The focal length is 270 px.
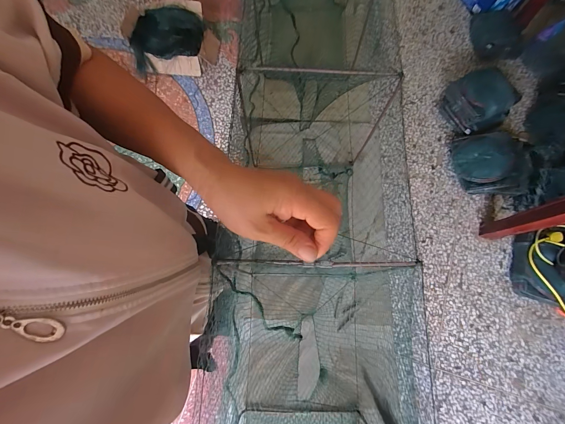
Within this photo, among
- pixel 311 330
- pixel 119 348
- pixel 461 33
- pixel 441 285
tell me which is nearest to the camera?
pixel 119 348

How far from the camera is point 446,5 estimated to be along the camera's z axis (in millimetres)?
1599

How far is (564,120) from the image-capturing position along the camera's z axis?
1.236 meters

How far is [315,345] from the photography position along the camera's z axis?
0.482 meters

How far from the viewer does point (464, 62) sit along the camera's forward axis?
1.494 meters

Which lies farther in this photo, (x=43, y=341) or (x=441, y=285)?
(x=441, y=285)

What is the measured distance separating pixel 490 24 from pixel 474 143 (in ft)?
2.903

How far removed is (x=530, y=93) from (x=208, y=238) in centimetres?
185.2

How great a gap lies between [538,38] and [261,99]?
1708mm

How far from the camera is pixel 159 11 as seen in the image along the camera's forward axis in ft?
4.293

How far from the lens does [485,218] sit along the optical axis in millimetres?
1218

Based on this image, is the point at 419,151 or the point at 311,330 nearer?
the point at 311,330

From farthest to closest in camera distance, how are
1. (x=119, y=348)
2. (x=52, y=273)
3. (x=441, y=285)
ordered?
(x=441, y=285)
(x=119, y=348)
(x=52, y=273)

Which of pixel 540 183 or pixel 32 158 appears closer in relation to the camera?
pixel 32 158

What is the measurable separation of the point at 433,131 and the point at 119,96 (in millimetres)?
1445

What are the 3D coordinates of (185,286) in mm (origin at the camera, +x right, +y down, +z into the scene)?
(-93, 72, 261)

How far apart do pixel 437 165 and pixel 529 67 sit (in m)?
0.820

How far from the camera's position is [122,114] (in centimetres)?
23.2

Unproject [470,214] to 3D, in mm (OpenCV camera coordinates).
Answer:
(844, 10, 1219)

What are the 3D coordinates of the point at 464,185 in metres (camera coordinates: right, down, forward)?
(0.827, -0.119, 1.232)

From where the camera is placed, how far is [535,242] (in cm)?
111.5

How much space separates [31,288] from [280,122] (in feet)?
1.776

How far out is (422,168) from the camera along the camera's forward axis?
1292 mm
